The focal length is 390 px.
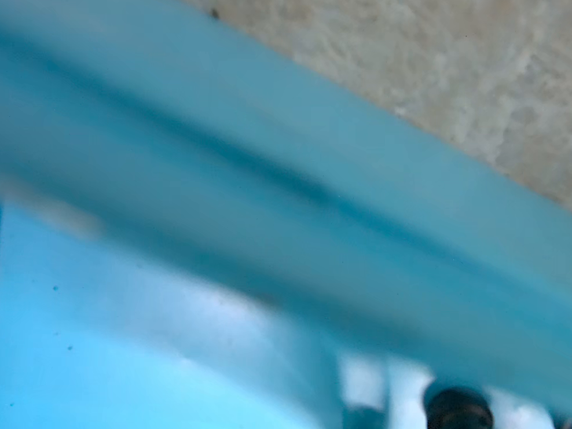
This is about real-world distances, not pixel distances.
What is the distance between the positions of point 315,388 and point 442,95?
0.067m

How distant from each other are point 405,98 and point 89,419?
105 millimetres

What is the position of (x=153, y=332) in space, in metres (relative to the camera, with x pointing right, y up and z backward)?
(-0.029, -0.025, -0.094)

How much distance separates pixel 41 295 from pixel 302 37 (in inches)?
2.96

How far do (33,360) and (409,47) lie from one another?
10.5 cm

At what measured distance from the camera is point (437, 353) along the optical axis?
0.270 ft

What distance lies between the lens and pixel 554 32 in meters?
0.060

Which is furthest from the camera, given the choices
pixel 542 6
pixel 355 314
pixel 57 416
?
pixel 57 416

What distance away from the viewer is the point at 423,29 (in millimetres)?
65

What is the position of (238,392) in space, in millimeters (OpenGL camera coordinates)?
(-11, -41, -96)

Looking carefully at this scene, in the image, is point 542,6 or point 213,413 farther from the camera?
point 213,413

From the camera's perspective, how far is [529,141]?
67 mm

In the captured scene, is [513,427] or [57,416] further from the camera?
[57,416]

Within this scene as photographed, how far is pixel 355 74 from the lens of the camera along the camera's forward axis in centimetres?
7.0

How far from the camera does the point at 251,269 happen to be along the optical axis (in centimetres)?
8.4

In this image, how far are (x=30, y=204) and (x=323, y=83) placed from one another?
0.061 metres

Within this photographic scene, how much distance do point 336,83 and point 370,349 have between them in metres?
0.053

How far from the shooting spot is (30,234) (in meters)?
0.090

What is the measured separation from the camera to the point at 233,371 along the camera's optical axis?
0.309ft

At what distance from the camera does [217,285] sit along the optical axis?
8.6cm

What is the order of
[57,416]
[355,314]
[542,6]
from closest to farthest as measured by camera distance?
[542,6]
[355,314]
[57,416]

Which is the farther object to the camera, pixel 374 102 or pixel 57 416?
pixel 57 416

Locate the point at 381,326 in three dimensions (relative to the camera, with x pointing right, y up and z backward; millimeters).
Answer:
(21, -23, -83)
